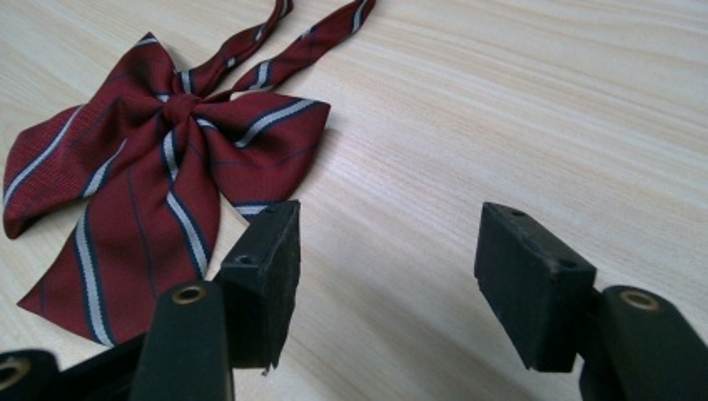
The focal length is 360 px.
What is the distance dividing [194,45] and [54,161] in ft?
0.297

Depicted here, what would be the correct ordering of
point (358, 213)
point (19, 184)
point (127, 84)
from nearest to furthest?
point (358, 213) < point (19, 184) < point (127, 84)

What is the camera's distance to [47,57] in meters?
0.216

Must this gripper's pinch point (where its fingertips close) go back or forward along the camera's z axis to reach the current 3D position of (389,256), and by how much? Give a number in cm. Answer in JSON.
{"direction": "forward", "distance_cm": 1.9}

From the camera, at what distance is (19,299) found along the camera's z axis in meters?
0.146

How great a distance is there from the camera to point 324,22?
7.03 inches

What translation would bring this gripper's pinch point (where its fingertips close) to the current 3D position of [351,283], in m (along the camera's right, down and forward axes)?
(-0.010, 0.023, 0.017)

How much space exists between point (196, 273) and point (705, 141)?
19.4 cm

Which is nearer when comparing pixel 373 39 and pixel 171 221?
pixel 171 221

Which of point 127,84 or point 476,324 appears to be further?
point 127,84

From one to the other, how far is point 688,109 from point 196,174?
19.6 cm

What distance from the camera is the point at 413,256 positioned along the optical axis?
0.130 m

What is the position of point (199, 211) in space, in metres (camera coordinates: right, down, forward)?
(-0.064, 0.005, 0.150)

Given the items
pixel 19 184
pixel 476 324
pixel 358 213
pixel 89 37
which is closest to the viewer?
pixel 476 324

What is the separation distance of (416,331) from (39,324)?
14.4cm

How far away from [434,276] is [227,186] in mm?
90

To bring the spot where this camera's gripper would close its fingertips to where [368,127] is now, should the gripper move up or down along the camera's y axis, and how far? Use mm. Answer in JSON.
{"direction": "up", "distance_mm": 38}

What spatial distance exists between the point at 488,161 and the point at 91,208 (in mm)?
165

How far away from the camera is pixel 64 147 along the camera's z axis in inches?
6.46

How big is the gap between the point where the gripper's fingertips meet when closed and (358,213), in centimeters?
2.9

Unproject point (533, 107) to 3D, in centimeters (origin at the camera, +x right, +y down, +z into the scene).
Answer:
(7.4, -3.8, 14.8)

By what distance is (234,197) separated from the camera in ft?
0.484

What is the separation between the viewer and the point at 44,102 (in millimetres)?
198

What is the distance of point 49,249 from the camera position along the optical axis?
6.08 inches

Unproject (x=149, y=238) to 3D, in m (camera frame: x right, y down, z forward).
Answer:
(-0.083, 0.015, 0.147)

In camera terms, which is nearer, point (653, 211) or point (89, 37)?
point (653, 211)

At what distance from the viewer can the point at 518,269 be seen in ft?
0.259
